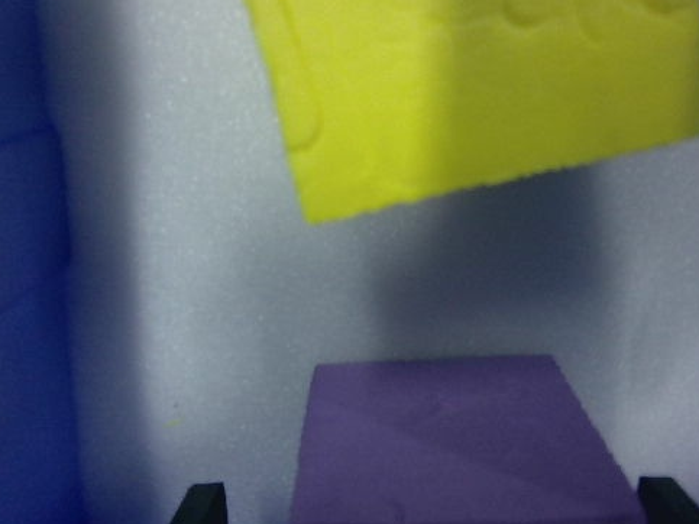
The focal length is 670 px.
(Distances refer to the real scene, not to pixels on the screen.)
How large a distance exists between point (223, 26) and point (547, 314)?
9.7cm

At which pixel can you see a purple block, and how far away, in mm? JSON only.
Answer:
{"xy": [465, 474], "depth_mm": 121}

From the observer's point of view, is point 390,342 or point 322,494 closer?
point 322,494

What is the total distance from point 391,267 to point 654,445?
3.25 inches

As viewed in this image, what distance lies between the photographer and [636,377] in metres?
0.161

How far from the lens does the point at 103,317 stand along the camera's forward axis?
0.536ft

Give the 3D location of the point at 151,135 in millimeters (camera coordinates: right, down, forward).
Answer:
(-43, -28, 148)

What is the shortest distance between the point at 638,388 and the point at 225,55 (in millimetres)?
125

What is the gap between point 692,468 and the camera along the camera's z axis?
0.170 metres

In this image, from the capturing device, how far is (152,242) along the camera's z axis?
0.512 feet

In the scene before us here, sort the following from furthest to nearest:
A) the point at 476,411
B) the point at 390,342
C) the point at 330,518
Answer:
the point at 390,342 → the point at 476,411 → the point at 330,518

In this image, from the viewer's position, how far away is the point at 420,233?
0.500 feet

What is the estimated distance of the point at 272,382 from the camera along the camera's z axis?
0.167 m

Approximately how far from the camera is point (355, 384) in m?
0.155

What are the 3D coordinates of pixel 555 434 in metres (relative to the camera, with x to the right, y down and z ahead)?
(0.041, 0.034, 0.131)

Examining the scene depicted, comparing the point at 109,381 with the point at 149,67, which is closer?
the point at 149,67

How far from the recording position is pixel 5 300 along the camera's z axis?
14.6 cm

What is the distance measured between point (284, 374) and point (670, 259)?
95mm

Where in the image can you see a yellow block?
(473, 52)
